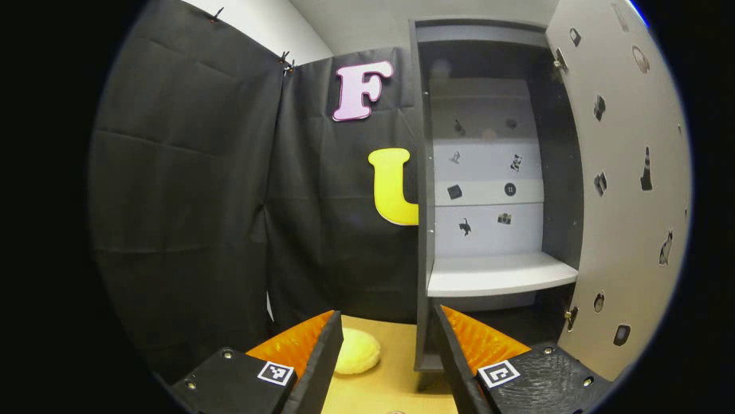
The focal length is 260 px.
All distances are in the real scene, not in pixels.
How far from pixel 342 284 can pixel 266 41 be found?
6.866 ft

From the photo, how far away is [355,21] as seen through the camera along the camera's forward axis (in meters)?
2.09

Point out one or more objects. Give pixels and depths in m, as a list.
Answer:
- light wooden tabletop (405,377): 0.564 m

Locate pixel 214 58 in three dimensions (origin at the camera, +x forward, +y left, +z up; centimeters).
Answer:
(85.9, 77.3, 78.8)

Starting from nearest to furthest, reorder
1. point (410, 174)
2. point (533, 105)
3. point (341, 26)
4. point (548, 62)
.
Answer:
point (548, 62)
point (533, 105)
point (410, 174)
point (341, 26)

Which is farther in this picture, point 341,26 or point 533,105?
point 341,26

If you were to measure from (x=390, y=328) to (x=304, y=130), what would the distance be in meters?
1.09

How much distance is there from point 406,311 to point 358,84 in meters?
1.19

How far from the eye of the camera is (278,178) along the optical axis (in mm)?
1179

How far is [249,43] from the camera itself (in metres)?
1.04

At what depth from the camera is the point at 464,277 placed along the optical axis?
1.665ft

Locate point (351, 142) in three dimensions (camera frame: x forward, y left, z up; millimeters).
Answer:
(1061, 73, 315)

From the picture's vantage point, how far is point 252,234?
3.690 ft

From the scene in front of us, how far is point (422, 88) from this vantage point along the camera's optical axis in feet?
1.55

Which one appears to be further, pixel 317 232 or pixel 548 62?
pixel 317 232

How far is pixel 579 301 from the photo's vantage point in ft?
1.10

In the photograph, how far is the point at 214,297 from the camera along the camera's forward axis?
87.0 cm

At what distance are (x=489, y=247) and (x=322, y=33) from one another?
3.17m
